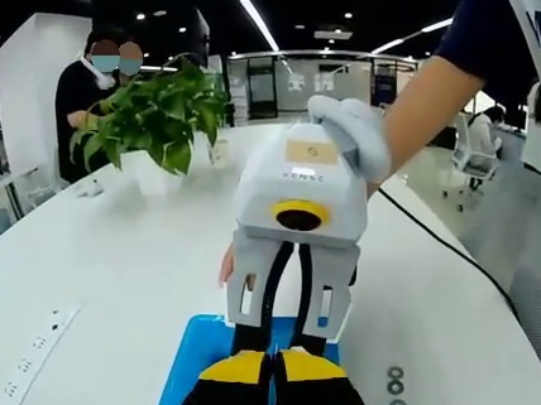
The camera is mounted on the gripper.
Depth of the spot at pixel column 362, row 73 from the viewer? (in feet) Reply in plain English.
Roughly 17.5 feet.
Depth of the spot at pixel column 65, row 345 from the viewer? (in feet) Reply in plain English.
Roughly 0.7 feet.
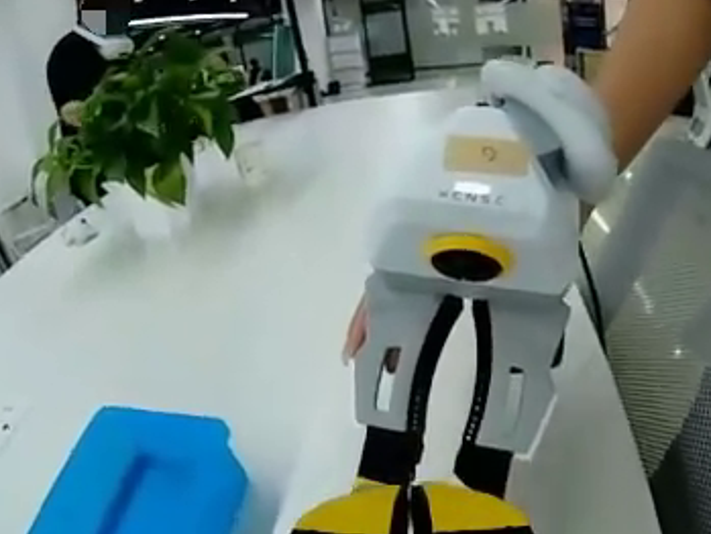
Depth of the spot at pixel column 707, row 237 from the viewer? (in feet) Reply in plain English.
Roughly 0.8 feet.
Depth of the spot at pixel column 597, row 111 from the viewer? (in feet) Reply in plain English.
Roughly 0.4 feet.
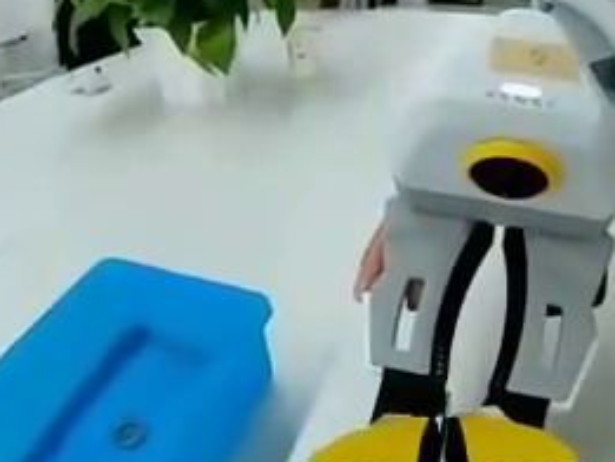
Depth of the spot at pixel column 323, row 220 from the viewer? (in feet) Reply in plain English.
Roughly 1.4 feet.
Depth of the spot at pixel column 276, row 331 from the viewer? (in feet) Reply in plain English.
Roughly 1.0 feet.
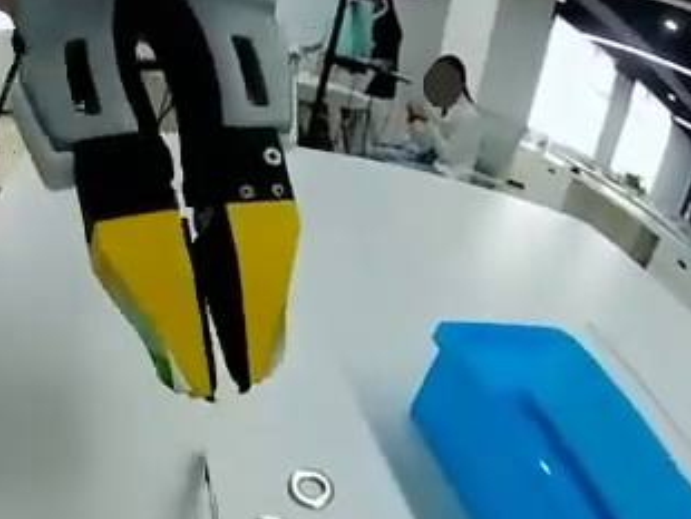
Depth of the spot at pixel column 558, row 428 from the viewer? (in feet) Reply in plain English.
Roughly 0.9 feet.
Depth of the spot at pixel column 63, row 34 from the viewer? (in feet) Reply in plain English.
Roughly 0.3 feet.
